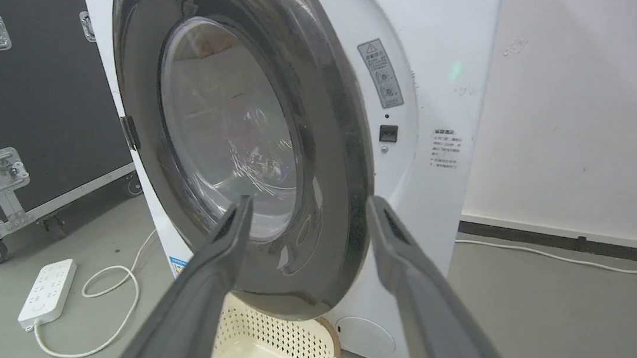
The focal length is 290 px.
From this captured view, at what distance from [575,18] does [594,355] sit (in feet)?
2.391

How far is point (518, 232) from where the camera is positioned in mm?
883

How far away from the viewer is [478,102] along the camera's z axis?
1.014ft

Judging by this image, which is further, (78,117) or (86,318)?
(78,117)

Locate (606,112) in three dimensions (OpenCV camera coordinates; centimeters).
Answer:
(69.1, -15.9, 70.0)

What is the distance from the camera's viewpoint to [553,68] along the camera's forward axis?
2.317 ft

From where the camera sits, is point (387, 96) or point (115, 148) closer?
point (387, 96)

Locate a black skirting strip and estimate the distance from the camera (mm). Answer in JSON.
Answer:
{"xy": [573, 240], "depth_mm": 828}

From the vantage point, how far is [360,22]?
0.339 metres

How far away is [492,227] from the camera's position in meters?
0.906

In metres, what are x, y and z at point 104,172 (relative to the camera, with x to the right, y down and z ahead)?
(-0.880, -0.029, 1.118)

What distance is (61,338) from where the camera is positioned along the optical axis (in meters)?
0.637

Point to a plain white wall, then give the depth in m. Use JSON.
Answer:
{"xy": [573, 97], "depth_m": 0.713}

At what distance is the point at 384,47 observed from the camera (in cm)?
34.0

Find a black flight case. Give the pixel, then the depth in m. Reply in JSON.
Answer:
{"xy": [27, 84], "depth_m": 0.848}

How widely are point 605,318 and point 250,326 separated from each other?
2.659 feet

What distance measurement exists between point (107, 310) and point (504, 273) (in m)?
1.085

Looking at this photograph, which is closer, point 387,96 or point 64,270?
point 387,96

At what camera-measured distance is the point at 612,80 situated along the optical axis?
2.204ft

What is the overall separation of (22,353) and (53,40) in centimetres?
96.6
